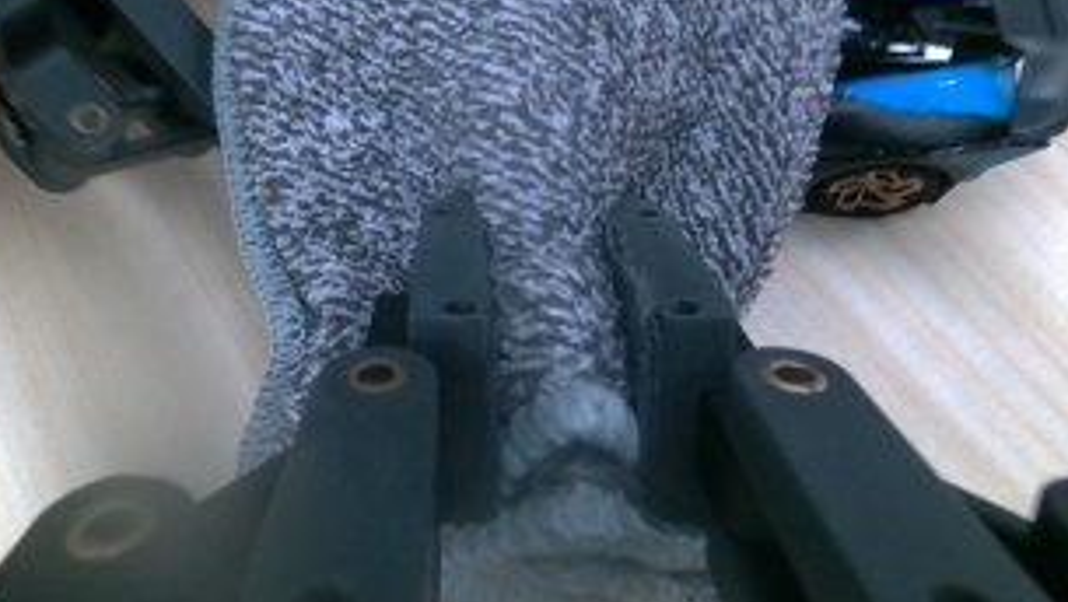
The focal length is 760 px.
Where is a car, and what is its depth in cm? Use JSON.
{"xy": [964, 68], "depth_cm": 13.7}
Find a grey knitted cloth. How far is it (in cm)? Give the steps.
Position in the image: (530, 22)
Endpoints: (230, 158), (791, 220)
Size in pixels = √((791 − 230)² + (220 − 158)²) = 564 px
True size ≈ 7.2 cm
Depth = focal length × true size ÷ size in pixels = 760 × 7.2 ÷ 564 = 9.7 cm
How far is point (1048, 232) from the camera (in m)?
0.153
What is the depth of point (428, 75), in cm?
9.5
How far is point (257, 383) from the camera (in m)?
0.146
